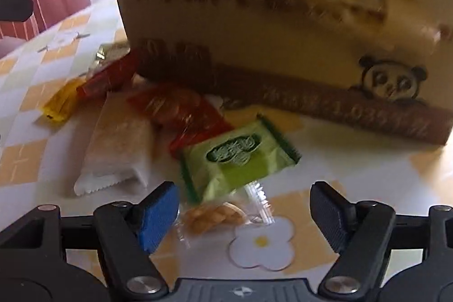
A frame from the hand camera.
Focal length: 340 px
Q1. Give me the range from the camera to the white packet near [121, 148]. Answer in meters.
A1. 0.229m from the camera.

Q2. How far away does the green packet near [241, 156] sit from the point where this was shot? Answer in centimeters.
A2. 21.8cm.

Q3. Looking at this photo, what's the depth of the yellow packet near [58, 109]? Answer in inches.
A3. 11.7in, roughly.

